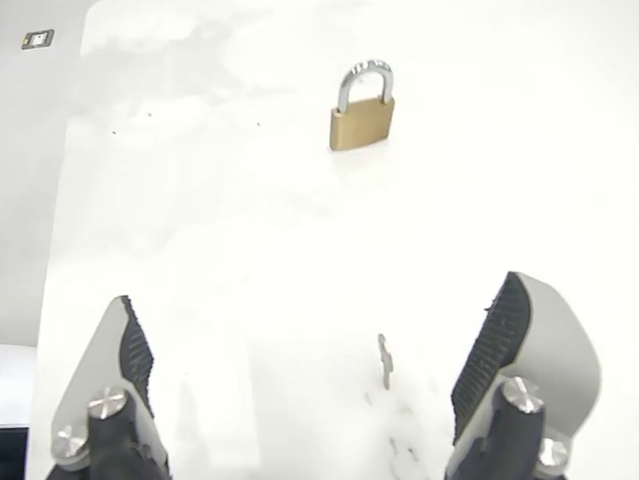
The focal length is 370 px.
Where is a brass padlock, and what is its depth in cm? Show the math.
Pixel: (363, 111)
Endpoints: (360, 147), (365, 61)
Apparent size = √((365 - 360)² + (147 - 61)²) = 86 px
Real size ≈ 5.9 cm
Depth = focal length × real size / apparent size = 370 × 5.9 / 86 = 25.4 cm
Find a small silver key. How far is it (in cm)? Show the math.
Pixel: (384, 362)
Endpoints: (383, 334), (390, 389)
Apparent size = √((390 - 383)² + (389 - 334)²) = 55 px
Real size ≈ 2.9 cm
Depth = focal length × real size / apparent size = 370 × 2.9 / 55 = 19.5 cm
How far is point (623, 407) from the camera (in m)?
0.188
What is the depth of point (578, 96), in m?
0.294
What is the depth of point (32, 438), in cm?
19.5
